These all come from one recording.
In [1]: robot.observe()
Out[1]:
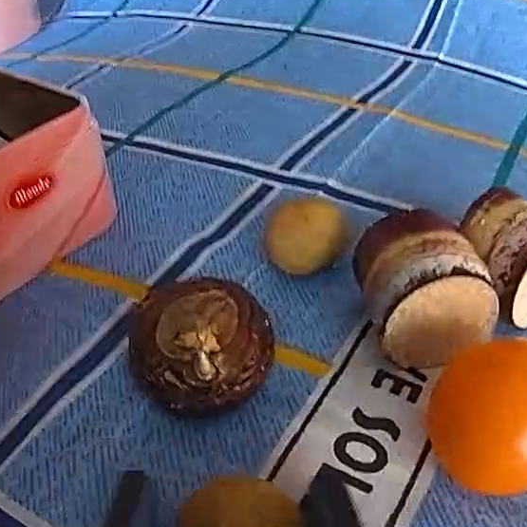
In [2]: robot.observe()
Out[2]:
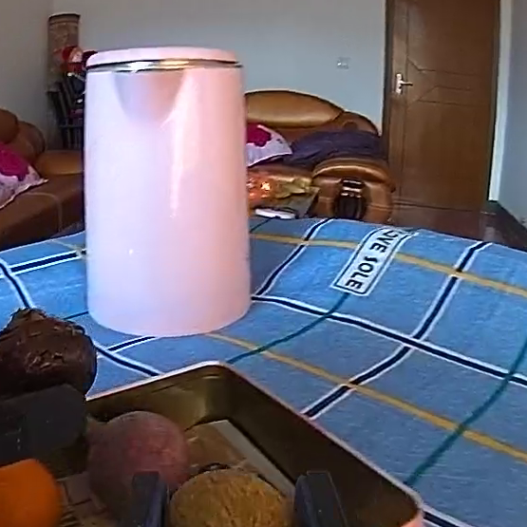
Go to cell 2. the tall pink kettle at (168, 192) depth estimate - 16 inches
